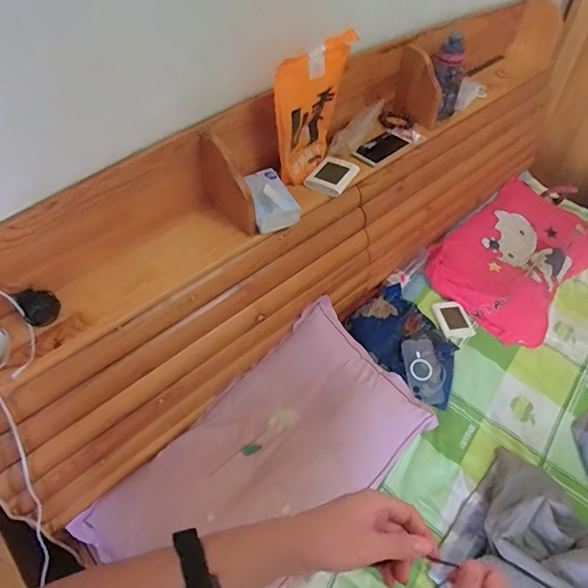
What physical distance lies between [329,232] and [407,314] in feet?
1.159

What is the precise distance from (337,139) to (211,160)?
1.217ft

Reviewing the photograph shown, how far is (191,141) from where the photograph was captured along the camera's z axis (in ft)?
2.834

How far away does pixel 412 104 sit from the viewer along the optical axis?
121.9cm

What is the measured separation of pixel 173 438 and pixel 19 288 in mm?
452

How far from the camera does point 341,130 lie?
1144 mm

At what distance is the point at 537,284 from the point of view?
1378 millimetres

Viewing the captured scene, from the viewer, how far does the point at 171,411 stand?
3.185ft

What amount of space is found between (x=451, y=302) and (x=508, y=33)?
889mm

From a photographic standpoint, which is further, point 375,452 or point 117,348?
point 375,452

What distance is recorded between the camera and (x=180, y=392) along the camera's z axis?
3.158 feet

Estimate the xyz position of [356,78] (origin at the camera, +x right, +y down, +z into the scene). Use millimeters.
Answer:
(153, -528, 1118)

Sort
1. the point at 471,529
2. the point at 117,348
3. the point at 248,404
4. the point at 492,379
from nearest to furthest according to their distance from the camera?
the point at 117,348, the point at 471,529, the point at 248,404, the point at 492,379

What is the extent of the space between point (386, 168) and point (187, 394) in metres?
0.723

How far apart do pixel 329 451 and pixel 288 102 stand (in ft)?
2.442

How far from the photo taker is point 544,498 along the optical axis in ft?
2.981

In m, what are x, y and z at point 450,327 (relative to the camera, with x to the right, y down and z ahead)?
(0.444, 0.094, 1.295)

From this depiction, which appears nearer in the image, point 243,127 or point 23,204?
point 23,204

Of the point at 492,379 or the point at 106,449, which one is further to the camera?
the point at 492,379

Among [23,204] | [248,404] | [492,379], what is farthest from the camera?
[492,379]

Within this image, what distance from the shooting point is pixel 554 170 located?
1981 mm

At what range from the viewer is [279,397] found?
108.2 cm

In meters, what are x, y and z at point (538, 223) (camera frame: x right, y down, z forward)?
(0.821, -0.236, 1.533)
